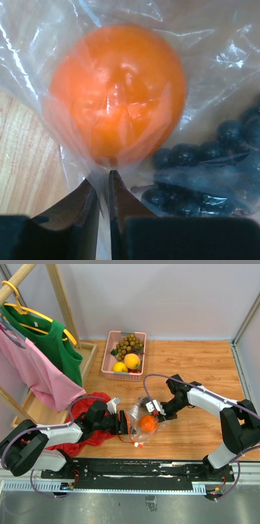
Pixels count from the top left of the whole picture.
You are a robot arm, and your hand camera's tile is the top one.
Left/right offset of the orange round fruit at <120, 91> with respect to the end effector (m)? Just the number. Count right as positive. +0.009
Along the gripper's pointing direction, how far is the fingertip plane from the orange round fruit at <120, 91> (m)? Just the number. 0.026
